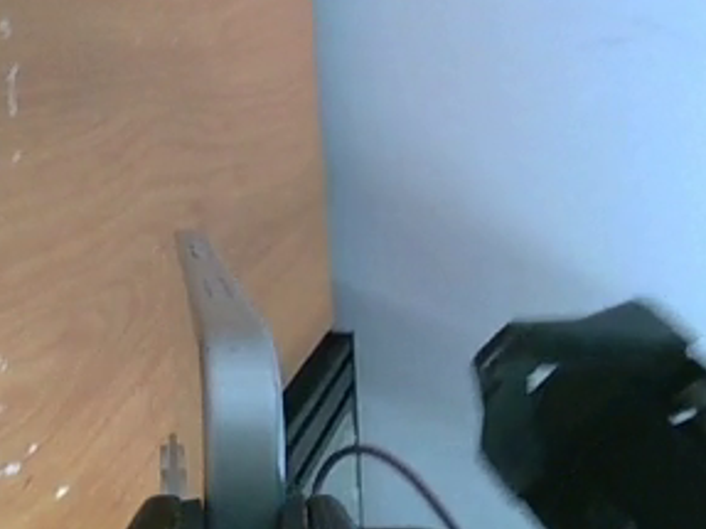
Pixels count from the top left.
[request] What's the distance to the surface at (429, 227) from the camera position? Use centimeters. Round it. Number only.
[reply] 81
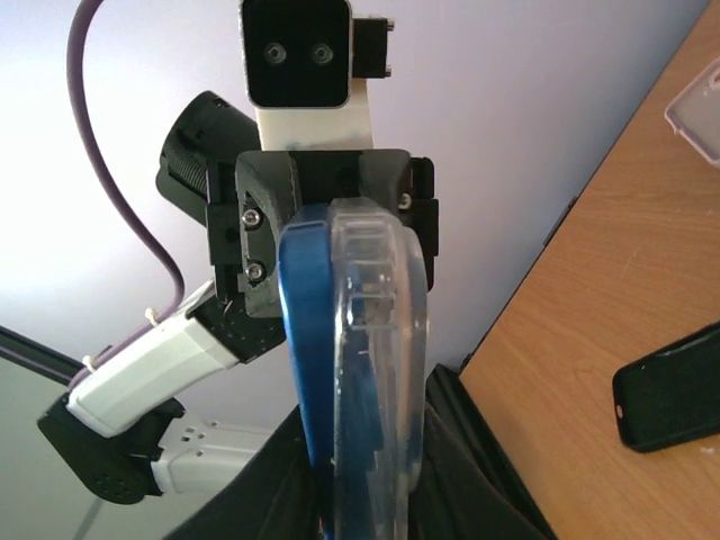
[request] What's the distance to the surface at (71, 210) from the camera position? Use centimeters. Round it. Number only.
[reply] 64
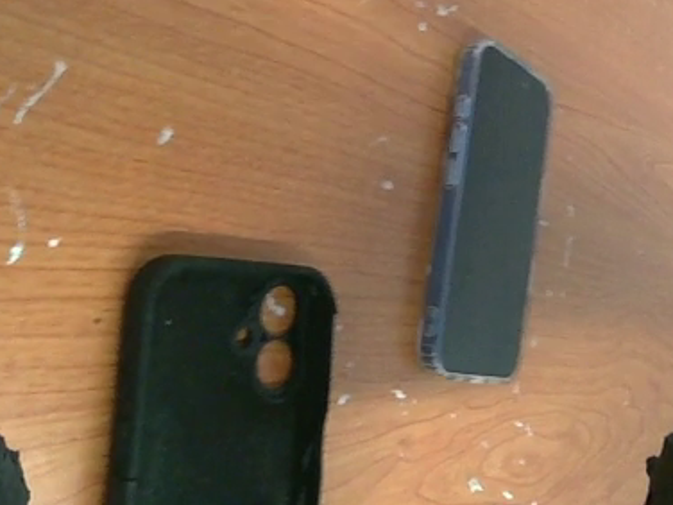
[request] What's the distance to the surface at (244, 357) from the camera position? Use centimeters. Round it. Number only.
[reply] 22
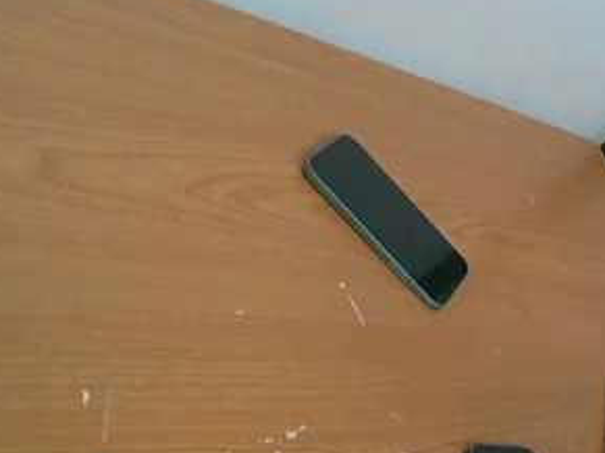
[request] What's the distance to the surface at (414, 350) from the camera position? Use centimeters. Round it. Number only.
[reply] 55
